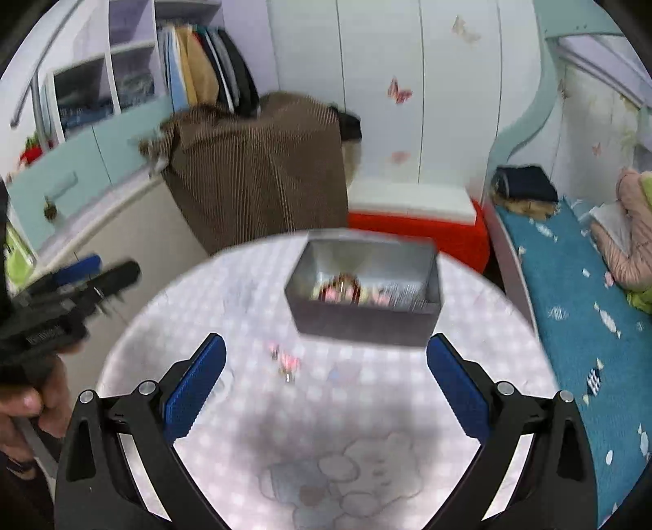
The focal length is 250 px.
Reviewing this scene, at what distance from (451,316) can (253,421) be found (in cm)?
23.9

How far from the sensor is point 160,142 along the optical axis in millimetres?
671

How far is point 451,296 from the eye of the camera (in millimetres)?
283

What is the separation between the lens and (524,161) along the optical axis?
36.24 inches

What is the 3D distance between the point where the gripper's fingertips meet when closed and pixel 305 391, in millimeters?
125

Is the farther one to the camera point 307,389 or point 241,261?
point 241,261

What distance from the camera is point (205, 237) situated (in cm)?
93.4

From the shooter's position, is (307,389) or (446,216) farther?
(446,216)

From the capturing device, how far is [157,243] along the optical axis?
0.766 m

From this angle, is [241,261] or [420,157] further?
[420,157]

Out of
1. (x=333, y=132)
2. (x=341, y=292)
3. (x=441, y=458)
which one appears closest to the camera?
(x=441, y=458)

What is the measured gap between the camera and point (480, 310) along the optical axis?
259mm

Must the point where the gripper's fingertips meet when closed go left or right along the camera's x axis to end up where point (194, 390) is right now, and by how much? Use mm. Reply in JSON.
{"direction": "left", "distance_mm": 48}

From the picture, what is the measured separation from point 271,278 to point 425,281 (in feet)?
0.672

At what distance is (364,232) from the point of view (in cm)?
117.0

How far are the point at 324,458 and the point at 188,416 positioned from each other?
159 mm

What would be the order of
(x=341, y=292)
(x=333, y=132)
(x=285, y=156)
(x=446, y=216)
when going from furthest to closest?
(x=446, y=216), (x=333, y=132), (x=285, y=156), (x=341, y=292)

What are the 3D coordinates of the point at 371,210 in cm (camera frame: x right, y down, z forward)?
(21.3, -25.4, 113.1)

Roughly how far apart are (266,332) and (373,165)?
123.0 cm

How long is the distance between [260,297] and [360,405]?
7.37 inches

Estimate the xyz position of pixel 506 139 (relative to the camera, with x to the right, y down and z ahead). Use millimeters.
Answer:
(907, -633, 899)

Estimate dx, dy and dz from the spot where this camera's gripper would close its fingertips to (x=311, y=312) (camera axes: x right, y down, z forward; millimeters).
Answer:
(-14, 8, 105)

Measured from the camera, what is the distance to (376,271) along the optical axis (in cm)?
30.4

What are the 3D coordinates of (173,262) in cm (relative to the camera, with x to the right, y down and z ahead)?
(-58.8, -1.1, 84.6)

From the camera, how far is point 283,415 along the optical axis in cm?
20.2

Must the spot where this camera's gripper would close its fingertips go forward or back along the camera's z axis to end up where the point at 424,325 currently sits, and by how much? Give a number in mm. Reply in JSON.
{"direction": "forward", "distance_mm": 81}

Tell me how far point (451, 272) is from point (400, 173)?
111.1 cm
